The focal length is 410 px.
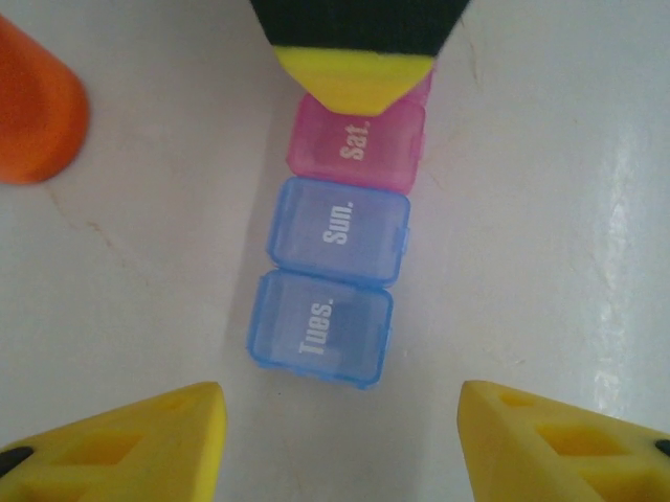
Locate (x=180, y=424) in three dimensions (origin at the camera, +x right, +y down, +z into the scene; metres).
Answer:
(-0.027, 0.031, 0.072)

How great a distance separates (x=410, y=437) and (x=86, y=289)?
0.410ft

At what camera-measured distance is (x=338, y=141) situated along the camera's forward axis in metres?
0.123

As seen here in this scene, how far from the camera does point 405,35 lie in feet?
0.275

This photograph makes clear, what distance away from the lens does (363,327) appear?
4.51 inches

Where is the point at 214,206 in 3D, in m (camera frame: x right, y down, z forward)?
(-0.044, -0.016, 0.149)

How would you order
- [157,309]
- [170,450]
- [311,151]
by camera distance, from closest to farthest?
[170,450], [311,151], [157,309]

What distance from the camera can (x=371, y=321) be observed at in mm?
115

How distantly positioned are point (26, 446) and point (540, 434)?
0.280 feet

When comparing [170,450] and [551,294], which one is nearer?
[170,450]

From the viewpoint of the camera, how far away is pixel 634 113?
0.139m

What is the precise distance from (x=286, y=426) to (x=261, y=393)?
1.3cm

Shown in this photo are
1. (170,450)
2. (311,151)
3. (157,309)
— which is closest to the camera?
(170,450)

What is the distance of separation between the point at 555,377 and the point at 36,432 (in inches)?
6.96

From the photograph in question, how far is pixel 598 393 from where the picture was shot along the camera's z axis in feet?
0.418

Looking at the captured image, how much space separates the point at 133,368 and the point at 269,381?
49mm

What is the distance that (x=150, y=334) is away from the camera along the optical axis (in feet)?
0.473

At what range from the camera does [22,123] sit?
133 mm

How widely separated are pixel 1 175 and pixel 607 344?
8.40 inches

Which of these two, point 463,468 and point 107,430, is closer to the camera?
point 107,430

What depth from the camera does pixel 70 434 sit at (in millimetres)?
67

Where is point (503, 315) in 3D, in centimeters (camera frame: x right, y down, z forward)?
(5.5, 2.1, 13.4)

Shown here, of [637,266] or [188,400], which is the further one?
[637,266]
